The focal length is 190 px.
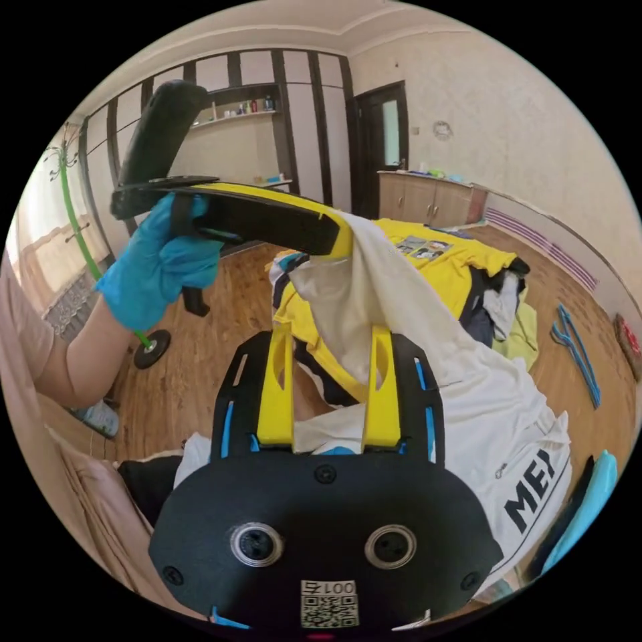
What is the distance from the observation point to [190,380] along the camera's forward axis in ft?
3.621

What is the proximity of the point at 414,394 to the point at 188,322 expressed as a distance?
198.9cm

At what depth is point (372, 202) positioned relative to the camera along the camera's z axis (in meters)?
2.590

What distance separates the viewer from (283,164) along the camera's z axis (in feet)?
7.296

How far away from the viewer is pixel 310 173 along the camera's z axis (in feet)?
7.582

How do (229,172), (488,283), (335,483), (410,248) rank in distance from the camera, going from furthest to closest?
(229,172) → (410,248) → (488,283) → (335,483)

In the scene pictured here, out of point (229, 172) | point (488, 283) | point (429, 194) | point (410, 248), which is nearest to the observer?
point (488, 283)

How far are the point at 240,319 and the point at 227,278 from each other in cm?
88.1

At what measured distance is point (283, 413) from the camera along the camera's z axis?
6.6 centimetres

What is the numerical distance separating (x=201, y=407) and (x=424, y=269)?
133.8 centimetres

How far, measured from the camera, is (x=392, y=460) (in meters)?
0.046

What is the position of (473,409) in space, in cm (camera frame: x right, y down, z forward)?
(26.6, 14.7, 24.6)

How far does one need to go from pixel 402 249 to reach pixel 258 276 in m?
1.756

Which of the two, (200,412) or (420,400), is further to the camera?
(200,412)

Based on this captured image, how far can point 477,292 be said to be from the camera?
15.15 inches

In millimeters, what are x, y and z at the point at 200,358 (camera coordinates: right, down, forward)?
(-923, 244, 1240)

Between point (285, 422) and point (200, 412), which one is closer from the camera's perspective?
point (285, 422)

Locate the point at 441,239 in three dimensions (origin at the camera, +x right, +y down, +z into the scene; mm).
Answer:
(451, -328, 581)

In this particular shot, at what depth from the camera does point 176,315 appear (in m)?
1.648

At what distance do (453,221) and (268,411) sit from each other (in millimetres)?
2053

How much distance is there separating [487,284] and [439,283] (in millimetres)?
161

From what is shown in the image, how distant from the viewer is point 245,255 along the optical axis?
8.174ft

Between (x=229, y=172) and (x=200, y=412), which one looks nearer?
(x=200, y=412)
